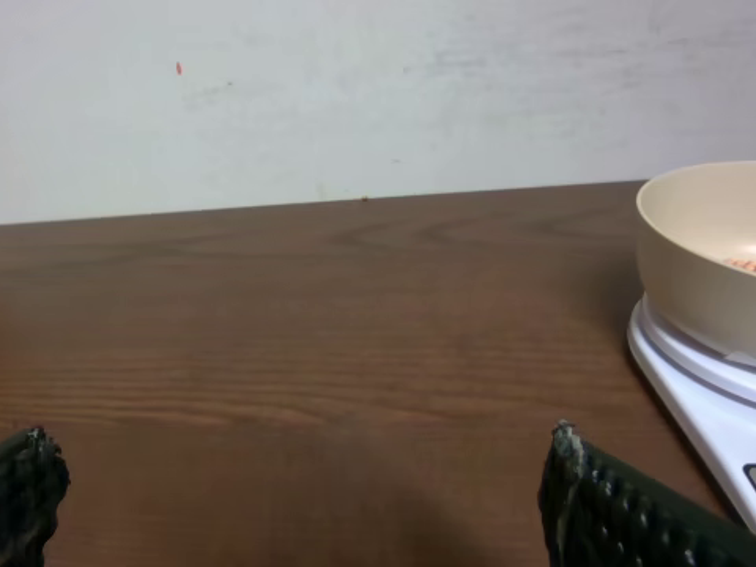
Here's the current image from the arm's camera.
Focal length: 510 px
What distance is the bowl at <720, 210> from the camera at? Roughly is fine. 13 inches
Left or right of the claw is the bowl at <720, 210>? right
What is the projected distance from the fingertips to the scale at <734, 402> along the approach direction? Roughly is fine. 6 inches
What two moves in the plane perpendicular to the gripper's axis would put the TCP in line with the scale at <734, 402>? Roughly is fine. right: 9 inches, down: 4 inches
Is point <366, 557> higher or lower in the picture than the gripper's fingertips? lower
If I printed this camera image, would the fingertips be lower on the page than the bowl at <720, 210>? yes
